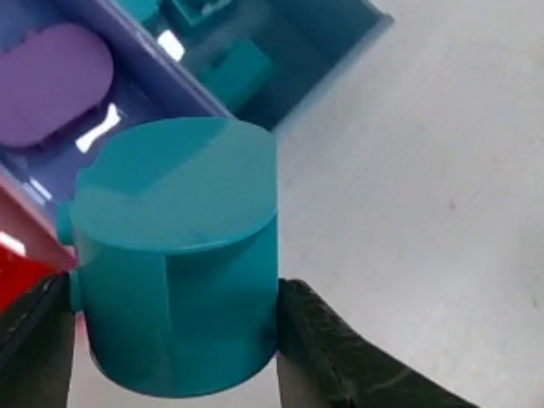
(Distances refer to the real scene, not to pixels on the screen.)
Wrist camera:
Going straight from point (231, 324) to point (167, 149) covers 4 cm.
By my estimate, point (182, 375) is 13 cm from the camera.
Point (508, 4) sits 38 cm from the camera.
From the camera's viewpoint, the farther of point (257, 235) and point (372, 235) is point (372, 235).
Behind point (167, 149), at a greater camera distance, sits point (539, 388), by 22 cm.
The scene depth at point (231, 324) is 13 cm.
